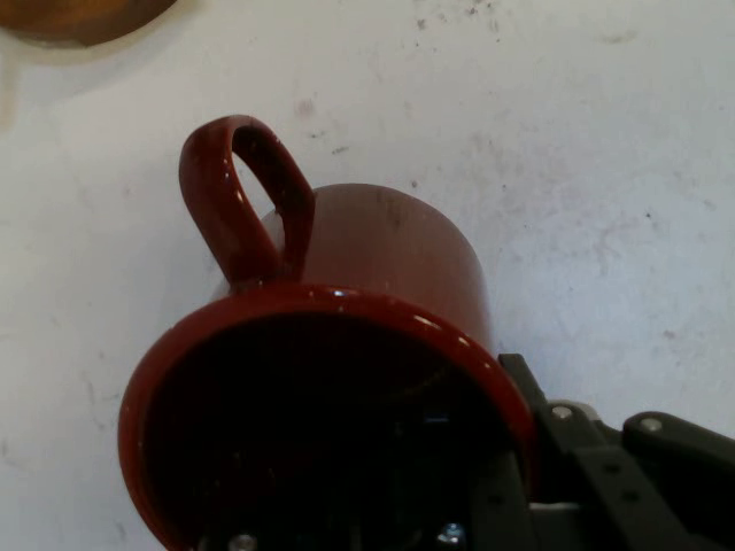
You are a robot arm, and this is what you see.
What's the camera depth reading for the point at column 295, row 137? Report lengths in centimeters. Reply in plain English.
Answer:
30.0 centimeters from the camera.
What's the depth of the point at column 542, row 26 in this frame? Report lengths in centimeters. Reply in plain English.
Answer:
That's 28.7 centimeters.
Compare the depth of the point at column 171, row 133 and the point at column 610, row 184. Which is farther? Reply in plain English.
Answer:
The farther one is the point at column 171, row 133.
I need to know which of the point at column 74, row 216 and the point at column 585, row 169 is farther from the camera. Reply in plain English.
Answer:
The point at column 74, row 216 is farther.
